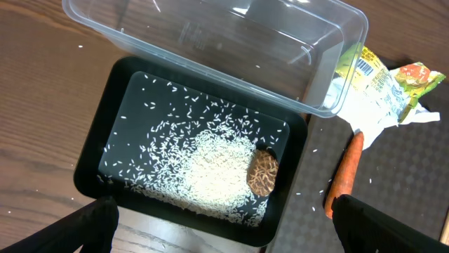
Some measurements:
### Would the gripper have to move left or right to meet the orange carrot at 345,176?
right

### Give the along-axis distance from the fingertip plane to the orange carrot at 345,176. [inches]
7.7

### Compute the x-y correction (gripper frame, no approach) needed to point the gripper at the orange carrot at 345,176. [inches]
right by 6.9 / down by 5.5

